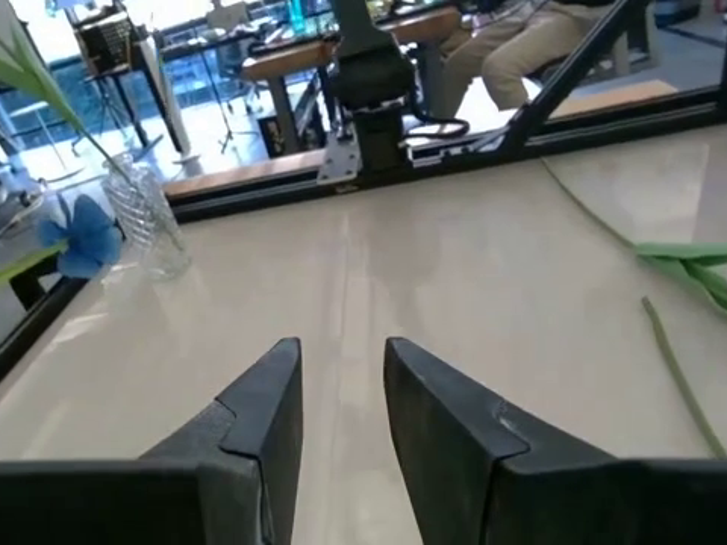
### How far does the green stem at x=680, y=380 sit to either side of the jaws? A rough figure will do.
8 inches right

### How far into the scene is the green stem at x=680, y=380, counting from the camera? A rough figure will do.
11 inches

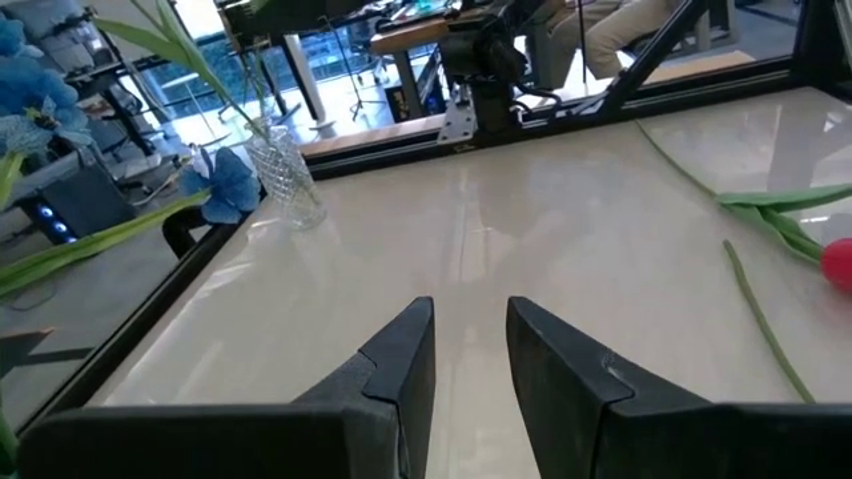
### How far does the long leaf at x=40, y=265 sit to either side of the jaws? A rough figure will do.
6 inches left

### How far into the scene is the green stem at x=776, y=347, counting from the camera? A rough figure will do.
10 inches

